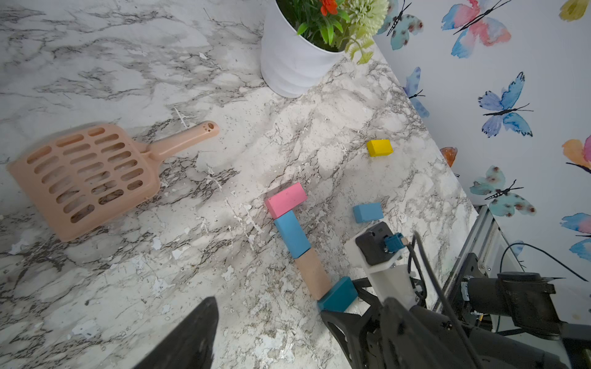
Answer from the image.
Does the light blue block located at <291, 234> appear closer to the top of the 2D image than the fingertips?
Yes.
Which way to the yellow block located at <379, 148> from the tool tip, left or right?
From what I can see, right.
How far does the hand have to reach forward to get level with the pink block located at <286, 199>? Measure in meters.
0.200 m from the fingertips.
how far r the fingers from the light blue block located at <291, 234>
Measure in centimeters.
Estimated at 19.5 cm.
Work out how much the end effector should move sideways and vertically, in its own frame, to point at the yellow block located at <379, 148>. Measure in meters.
It's 0.174 m right and 0.041 m down.
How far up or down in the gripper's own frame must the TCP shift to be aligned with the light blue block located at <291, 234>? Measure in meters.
Go 0.097 m down.
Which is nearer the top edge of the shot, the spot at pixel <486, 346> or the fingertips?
The fingertips are nearer the top of the shot than the spot at pixel <486, 346>.
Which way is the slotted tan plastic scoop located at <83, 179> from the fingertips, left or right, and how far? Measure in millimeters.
Estimate: 207 mm left.
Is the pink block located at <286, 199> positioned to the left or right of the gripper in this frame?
I'm going with left.
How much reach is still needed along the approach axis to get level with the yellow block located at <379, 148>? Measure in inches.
14.5 in from the fingertips.
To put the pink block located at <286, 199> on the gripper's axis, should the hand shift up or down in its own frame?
Go down.
